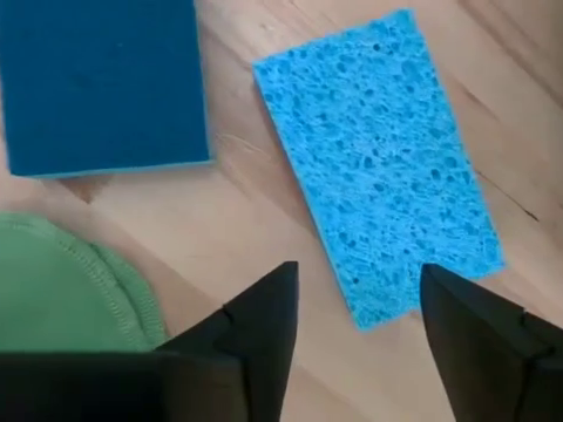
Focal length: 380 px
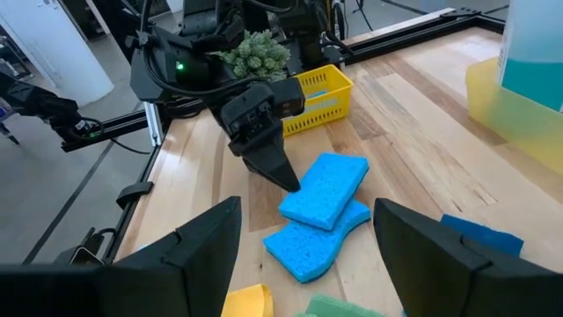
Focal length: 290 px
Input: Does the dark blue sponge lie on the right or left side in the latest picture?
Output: right
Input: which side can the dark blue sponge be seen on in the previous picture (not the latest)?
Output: left
